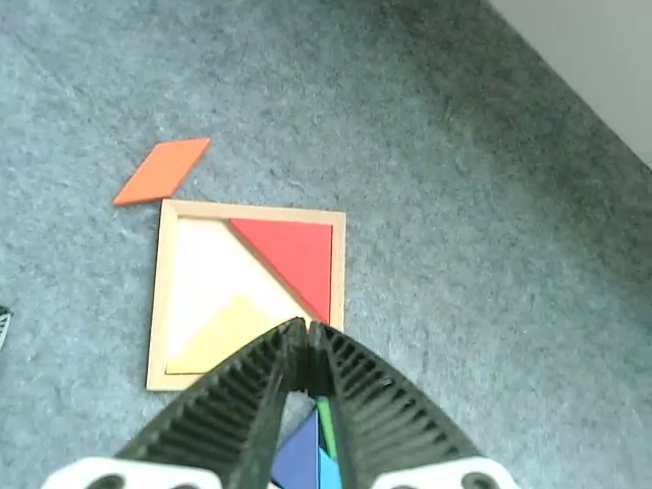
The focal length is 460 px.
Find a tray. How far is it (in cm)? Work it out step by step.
Pixel: (156, 295)
Edge pixels: (154, 294), (344, 308)
Span in pixels = √((344 - 154)² + (308 - 294)²) = 191 px
Physical span ≈ 12.2 cm
Distance from the camera = focal length · physical span / span in pixels = 460 · 12.2 / 191 = 29.4 cm
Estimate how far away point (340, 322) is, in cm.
31.0
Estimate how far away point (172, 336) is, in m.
0.288
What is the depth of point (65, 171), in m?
0.296
